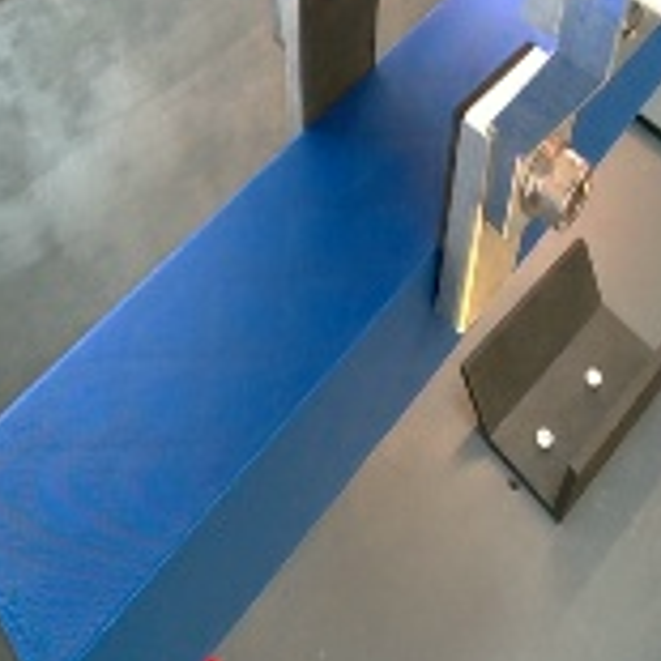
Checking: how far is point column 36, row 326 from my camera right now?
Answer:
about 0.424 m
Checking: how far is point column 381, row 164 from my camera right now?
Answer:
about 0.158 m
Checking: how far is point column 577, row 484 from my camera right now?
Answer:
about 0.370 m
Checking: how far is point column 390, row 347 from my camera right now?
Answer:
about 0.147 m
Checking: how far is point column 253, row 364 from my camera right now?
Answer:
about 0.133 m
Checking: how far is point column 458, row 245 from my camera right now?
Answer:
about 0.138 m
